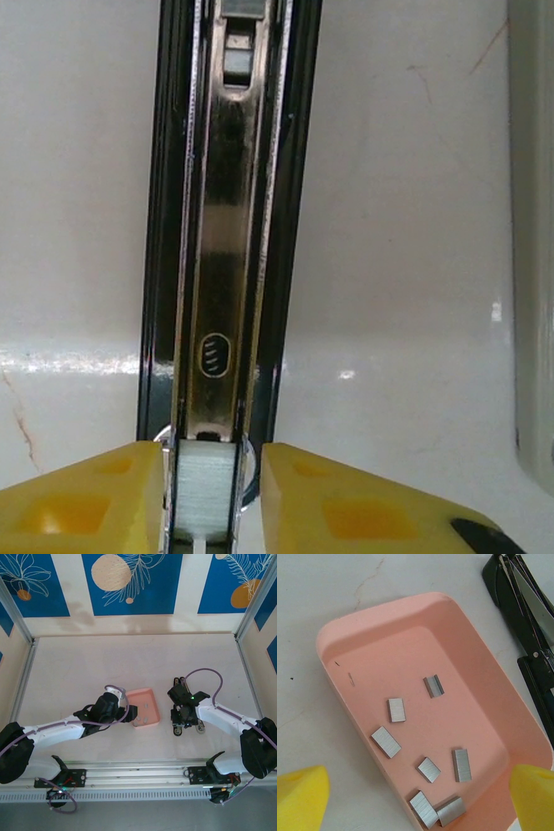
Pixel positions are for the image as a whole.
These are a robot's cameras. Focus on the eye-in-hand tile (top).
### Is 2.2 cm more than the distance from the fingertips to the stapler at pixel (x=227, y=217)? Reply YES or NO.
NO

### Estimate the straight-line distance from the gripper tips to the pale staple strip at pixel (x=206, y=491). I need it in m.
0.009 m

